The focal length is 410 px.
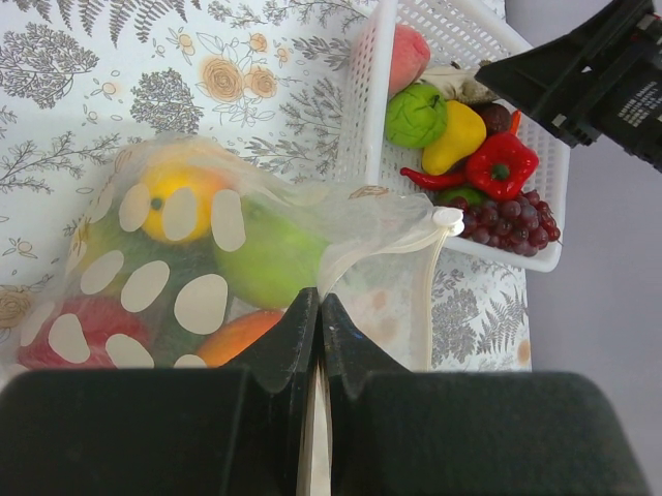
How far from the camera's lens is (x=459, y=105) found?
1.574 ft

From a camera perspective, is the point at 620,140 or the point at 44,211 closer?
the point at 44,211

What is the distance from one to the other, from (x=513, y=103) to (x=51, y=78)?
1.190ft

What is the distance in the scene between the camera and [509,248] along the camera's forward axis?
48.1 centimetres

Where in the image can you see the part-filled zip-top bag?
[207, 238]

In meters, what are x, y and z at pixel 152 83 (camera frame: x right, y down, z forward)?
(-0.141, -0.140, 0.334)

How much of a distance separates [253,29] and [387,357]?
1.288ft

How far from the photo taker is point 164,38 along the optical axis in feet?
1.115

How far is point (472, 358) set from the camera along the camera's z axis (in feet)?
1.953

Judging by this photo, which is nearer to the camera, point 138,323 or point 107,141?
point 138,323

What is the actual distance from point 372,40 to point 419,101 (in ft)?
0.273

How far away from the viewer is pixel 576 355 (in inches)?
26.65

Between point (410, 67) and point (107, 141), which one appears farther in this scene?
point (410, 67)

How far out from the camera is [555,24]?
641 millimetres

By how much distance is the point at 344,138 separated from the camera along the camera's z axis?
1.384ft

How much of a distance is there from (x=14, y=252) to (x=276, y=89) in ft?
0.869

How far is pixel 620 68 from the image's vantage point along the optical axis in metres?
0.296

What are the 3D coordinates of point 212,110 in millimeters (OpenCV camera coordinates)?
(-99, -128, 364)
